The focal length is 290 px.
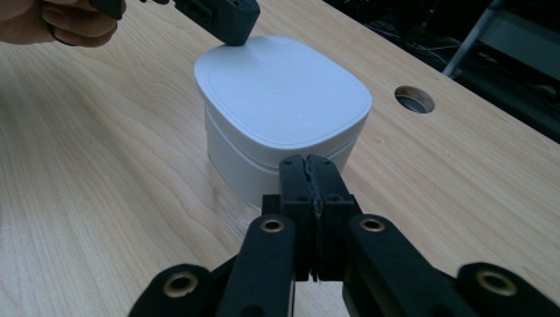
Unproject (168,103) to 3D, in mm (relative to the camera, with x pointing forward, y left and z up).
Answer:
(281, 109, 55)

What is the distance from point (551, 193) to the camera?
0.28m

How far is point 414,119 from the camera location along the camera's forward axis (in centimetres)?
31.7

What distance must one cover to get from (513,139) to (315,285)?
0.950 ft

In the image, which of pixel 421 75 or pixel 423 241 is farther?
pixel 421 75

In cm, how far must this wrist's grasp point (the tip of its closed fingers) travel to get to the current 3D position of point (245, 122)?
3.7

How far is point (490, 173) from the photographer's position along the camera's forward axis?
28.3cm

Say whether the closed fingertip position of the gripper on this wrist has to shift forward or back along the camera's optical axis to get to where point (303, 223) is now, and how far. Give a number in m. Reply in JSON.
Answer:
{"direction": "back", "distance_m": 0.033}

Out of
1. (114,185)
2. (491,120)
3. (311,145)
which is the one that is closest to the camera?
(311,145)

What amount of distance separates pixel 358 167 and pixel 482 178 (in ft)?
0.41

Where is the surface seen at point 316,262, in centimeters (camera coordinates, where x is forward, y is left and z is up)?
(8.0, -1.1, -2.9)

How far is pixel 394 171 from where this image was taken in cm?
26.8

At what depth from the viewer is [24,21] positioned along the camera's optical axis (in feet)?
0.58

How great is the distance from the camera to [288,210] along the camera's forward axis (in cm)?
7.9

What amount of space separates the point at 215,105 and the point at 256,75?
29mm

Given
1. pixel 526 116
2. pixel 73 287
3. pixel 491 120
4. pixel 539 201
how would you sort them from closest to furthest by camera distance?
pixel 73 287 → pixel 539 201 → pixel 491 120 → pixel 526 116

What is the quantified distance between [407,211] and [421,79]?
0.21 m

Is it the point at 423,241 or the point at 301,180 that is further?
the point at 423,241

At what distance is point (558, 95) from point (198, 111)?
79.96 inches

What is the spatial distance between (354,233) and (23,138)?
28.7 centimetres

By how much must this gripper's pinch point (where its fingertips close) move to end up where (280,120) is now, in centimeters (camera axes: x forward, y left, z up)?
(1.8, 0.8, 2.6)

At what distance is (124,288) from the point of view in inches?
7.07

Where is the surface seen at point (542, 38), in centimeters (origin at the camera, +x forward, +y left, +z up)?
(119.9, -110.6, 50.6)

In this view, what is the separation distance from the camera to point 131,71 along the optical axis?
0.991ft

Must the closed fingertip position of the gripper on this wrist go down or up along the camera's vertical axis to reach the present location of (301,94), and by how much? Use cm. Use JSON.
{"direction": "up", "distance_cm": 4.0}

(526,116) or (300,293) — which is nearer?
(300,293)

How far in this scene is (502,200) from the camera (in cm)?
26.5
